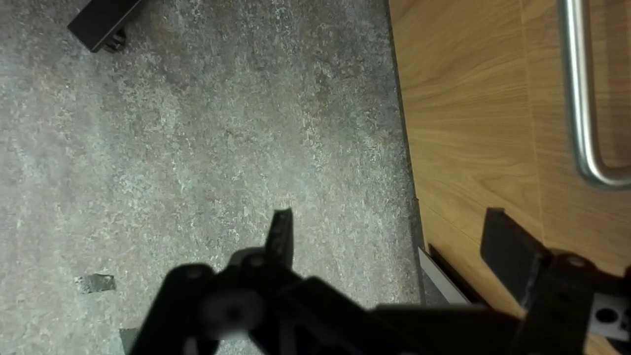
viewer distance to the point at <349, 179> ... 35 inches
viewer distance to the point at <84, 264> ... 36 inches
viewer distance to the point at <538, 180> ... 14 inches
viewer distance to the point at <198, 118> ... 34 inches
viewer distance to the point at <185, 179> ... 35 inches
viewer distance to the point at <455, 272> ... 24 inches
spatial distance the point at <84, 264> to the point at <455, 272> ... 35 inches
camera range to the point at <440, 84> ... 21 inches
